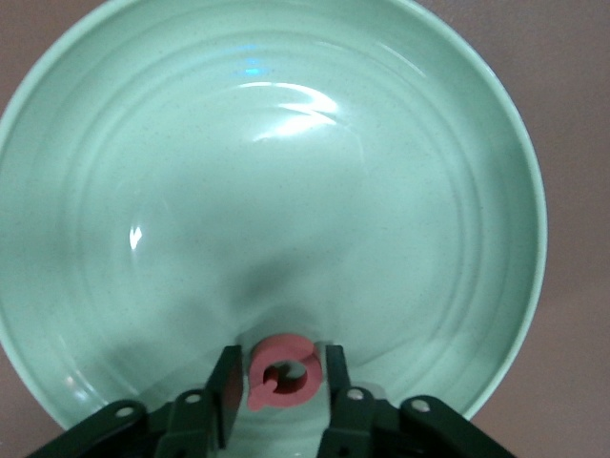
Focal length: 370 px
Tell me the distance from the viewpoint to point (x=74, y=46). Answer: Its depth is about 11.0 centimetres.
I want to know how far point (x=74, y=46) is from point (x=591, y=77). Answer: Roughly 18.6 centimetres in a straight line.
depth from camera for point (x=591, y=77) Answer: It's 14.5 centimetres away.
Could you check if point (x=391, y=314) is closer to the camera than 30 centimetres? (yes/no) Answer: Yes.
Work out which of point (x=38, y=375) and point (x=437, y=347) is closer to the camera. Answer: Pretty sure it's point (x=38, y=375).
In this picture, how far from the camera is point (x=214, y=67)? Answer: Close to 13.2 centimetres.
Where along the depth axis is point (x=223, y=68), counting from the camera? Answer: About 13.2 centimetres.
